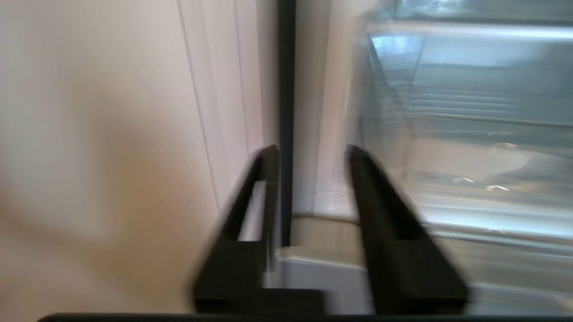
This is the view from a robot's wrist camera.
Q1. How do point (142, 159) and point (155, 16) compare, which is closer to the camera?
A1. point (155, 16)

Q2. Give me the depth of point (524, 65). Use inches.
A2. 9.2 inches

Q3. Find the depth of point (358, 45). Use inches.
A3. 9.4 inches

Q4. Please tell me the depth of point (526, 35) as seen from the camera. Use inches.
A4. 8.7 inches

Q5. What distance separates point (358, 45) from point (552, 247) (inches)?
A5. 12.0 inches

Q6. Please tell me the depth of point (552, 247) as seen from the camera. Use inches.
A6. 12.2 inches

